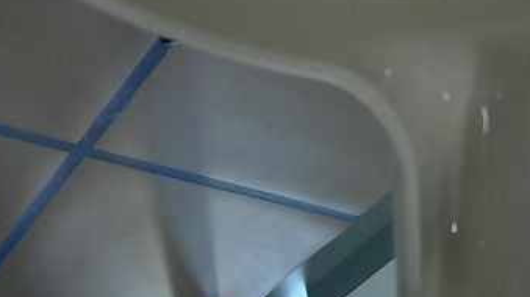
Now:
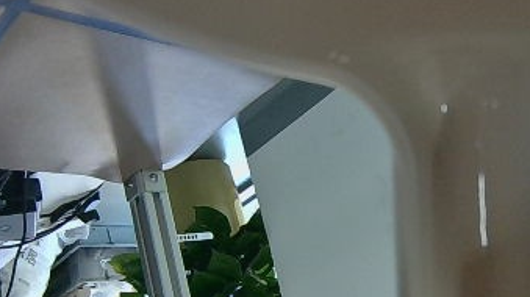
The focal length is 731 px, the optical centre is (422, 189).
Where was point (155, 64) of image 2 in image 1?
[217, 213]
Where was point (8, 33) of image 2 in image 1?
[70, 180]
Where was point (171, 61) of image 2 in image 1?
[232, 210]
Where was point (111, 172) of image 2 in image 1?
out of view
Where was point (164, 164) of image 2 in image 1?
out of view
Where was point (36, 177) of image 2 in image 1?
out of view
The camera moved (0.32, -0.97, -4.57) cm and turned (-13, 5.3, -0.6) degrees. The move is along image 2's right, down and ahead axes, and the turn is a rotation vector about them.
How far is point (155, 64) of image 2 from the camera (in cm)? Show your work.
Same point in image 1: (217, 213)
Lens distortion: small
With the camera's turn undone = (217, 213) rotated by (13, -5.3, 0.6) degrees = (138, 41)
Disparity in y = 41 − 64 = -23 px
Pixels from centre = 41 − 189 = -148 px
Depth = (focal length × move down − pixels from centre × move ahead) / disparity = (731 × (-0.97) − (-148) × (-4.57)) / (-23) = (-709.07 − 676.36) / (-23) = -1385.43 / (-23) = 60.2 cm
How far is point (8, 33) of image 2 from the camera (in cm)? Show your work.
Same point in image 1: (70, 180)
Lens distortion: small
With the camera's turn undone = (70, 180) rotated by (13, -5.3, 0.6) degrees = (-29, 1)
Disparity in x = -29 − 8 = -37 px
Pixels from centre = -29 − 422 = -451 px
Depth = (focal length × move right − pixels from centre × move ahead) / disparity = (731 × 0.32 − (-451) × (-4.57)) / (-37) = (233.92 − 2061.07) / (-37) = -1827.15 / (-37) = 49.4 cm
